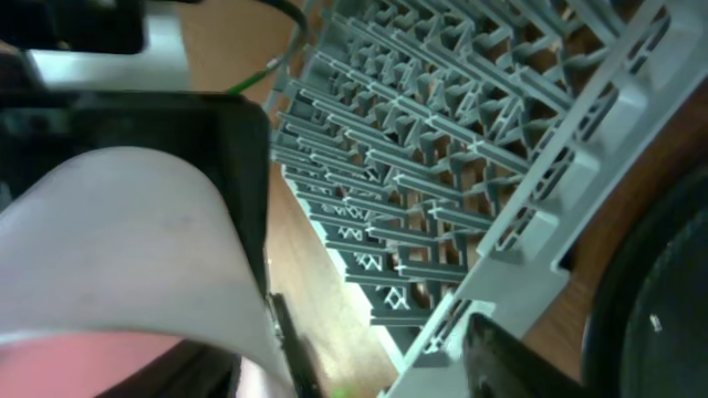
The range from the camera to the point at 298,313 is 58.1 centimetres.
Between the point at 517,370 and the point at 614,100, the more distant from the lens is the point at 614,100.
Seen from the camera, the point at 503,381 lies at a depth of 7.1 centimetres.
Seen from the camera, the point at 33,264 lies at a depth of 7.1 centimetres.
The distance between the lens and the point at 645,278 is 22.6 centimetres.
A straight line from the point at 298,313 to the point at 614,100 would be 50.9 centimetres long.
